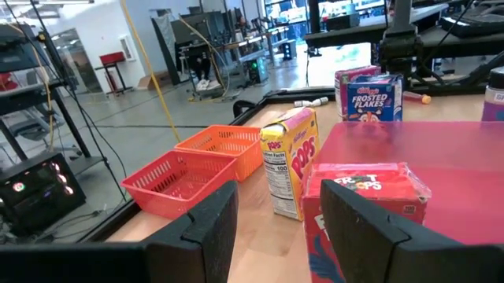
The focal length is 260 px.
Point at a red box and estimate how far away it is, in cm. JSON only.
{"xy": [386, 183], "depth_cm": 16.1}
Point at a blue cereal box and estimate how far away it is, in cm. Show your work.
Position in the image: (375, 90)
Opposite edges: (375, 75), (375, 121)
Span in pixels = 121 - 75 = 46 px
True span ≈ 7.0 cm
Depth = focal length · true span / span in pixels = 260 · 7.0 / 46 = 39.6 cm
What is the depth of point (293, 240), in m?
0.289
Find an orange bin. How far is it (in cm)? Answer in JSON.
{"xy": [177, 180], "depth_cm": 45.2}
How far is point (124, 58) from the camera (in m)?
5.202
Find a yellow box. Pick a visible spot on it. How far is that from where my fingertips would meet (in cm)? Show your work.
Where the fingertips would meet: at (277, 188), depth ≈ 11.0 cm
Yellow box: at (289, 136), depth ≈ 27.7 cm
Ahead = object depth - fingertip depth = 27.7 - 11.0 = 16.7 cm
Right of the fingertips ≈ 2.8 cm
Down from the fingertips ≈ -2.7 cm
Straight-line distance = √(ahead² + right² + down²) = √(16.7² + 2.8² + (-2.7)²) = 17.1 cm
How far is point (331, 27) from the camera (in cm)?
112.7
